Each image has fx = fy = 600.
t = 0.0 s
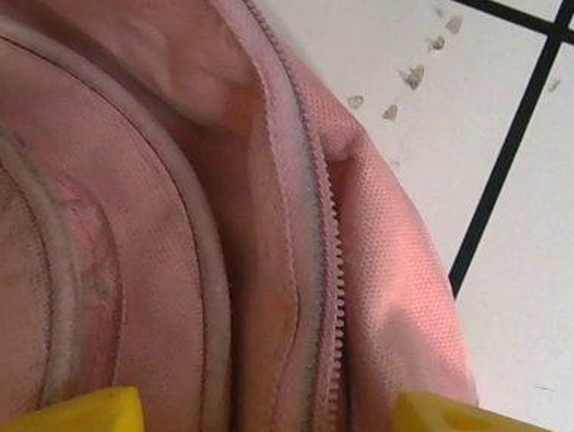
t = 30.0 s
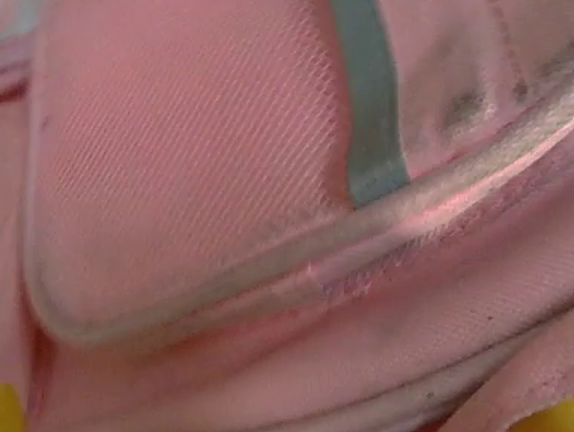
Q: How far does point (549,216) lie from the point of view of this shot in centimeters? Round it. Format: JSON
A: {"value_cm": 10}
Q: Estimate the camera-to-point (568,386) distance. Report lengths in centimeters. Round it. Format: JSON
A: {"value_cm": 9}
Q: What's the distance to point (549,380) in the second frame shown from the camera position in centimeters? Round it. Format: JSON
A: {"value_cm": 9}
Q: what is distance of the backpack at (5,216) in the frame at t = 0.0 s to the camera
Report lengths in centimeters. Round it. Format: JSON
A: {"value_cm": 11}
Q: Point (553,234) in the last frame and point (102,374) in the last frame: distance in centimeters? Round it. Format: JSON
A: {"value_cm": 10}
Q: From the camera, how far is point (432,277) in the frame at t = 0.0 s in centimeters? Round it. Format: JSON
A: {"value_cm": 12}
